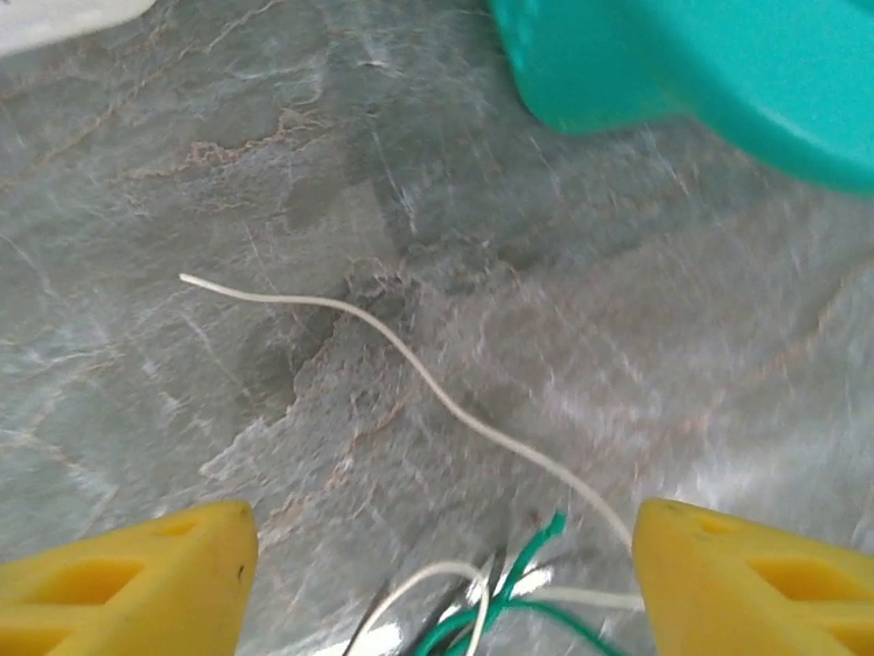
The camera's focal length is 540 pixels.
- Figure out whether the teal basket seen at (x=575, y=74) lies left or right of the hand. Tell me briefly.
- For the teal basket seen at (x=575, y=74), it's right.
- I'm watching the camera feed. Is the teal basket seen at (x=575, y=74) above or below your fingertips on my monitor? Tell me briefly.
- The teal basket seen at (x=575, y=74) appears above the fingertips in the image.
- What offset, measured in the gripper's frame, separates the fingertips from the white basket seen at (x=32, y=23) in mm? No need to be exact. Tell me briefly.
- 88 mm left, 80 mm up and 61 mm forward.
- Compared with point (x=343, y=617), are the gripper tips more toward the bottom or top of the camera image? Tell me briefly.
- The gripper tips are nearer the top of the camera image than point (x=343, y=617).
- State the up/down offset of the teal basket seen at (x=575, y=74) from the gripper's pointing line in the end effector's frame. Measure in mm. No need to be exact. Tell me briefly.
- Moving 71 mm up aligns it.
